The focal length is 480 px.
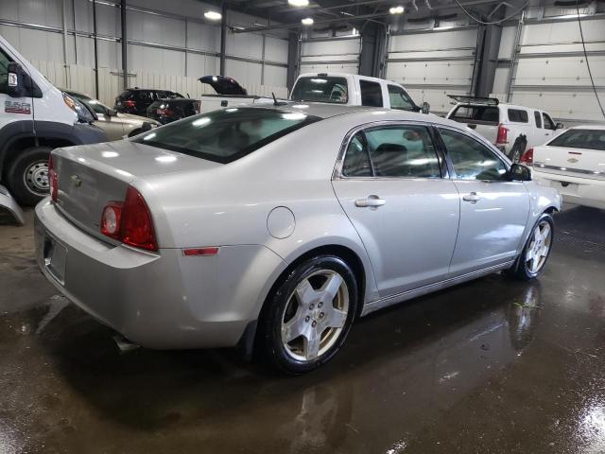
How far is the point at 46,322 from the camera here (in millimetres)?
3115

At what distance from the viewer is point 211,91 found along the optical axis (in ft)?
71.4

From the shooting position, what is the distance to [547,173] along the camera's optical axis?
712cm

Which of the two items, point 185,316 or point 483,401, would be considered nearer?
point 185,316

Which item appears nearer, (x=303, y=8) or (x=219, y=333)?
(x=219, y=333)

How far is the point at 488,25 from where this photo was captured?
15.8m

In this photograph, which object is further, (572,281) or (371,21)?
(371,21)

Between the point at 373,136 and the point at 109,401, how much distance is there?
2076 millimetres

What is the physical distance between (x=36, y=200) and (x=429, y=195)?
4.91 metres

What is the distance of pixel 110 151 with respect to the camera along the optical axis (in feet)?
8.84

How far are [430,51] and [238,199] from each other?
17512 millimetres

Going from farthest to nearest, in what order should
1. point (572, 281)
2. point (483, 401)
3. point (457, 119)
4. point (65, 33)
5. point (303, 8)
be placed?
point (303, 8) > point (65, 33) > point (457, 119) > point (572, 281) > point (483, 401)

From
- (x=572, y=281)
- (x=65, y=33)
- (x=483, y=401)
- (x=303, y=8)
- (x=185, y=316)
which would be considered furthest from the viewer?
(x=303, y=8)

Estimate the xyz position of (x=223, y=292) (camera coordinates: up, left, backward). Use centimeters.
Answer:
(-30, 37, -222)

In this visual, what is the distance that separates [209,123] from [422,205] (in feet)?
4.94

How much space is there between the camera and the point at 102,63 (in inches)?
702

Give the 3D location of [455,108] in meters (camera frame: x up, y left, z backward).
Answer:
(3.00, -3.87, -12.14)

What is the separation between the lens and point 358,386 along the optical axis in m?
2.66

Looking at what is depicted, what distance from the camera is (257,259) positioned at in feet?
7.45

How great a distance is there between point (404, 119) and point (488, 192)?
0.96 meters

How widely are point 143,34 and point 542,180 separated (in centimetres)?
1673

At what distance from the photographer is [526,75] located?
15.5m

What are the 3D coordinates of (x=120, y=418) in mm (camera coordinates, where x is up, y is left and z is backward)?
(-894, 850, -2240)
